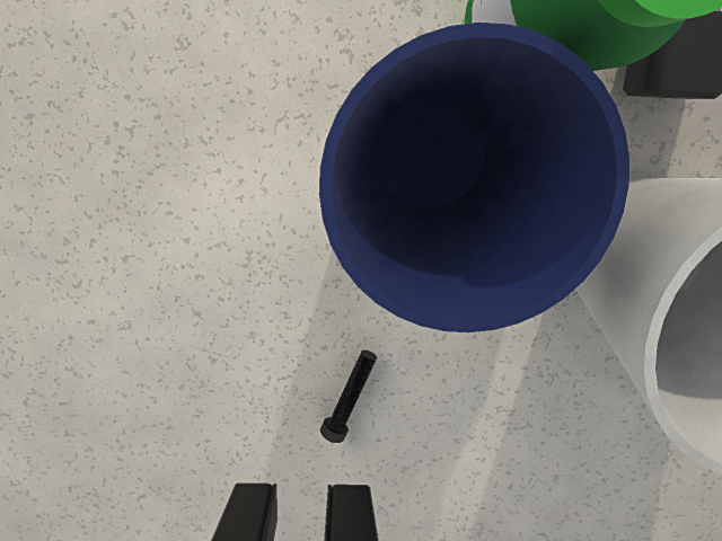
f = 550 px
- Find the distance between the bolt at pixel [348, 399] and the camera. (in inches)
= 9.8
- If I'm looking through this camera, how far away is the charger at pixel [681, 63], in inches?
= 7.5
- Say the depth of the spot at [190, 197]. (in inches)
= 9.2
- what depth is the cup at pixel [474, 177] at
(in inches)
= 8.9
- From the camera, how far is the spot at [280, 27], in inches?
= 8.4
